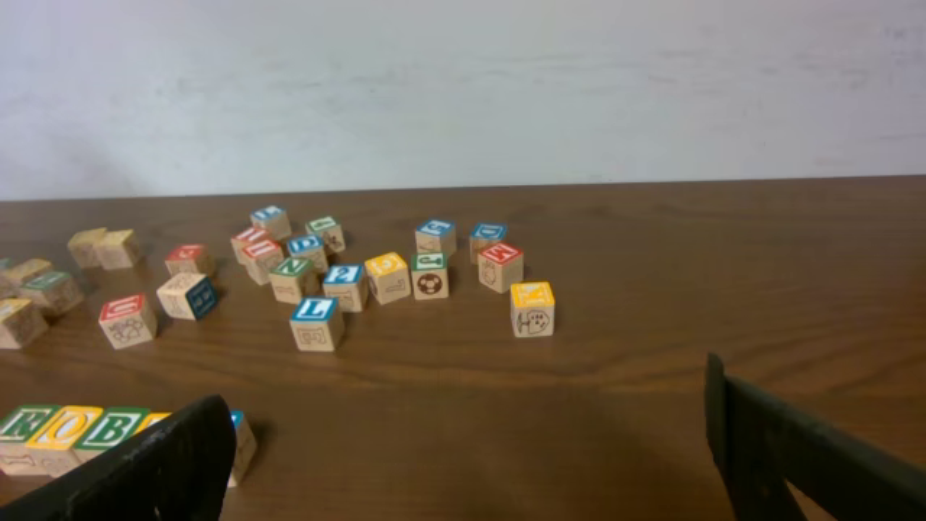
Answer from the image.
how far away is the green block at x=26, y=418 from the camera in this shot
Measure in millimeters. Roughly 283 millimeters from the viewpoint.
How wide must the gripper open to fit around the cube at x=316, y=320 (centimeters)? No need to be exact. Approximately 4 centimeters.
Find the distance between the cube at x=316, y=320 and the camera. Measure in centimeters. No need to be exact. Maybe 35 centimeters.
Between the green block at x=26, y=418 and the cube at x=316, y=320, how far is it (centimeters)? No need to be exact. It comes to 18 centimeters.
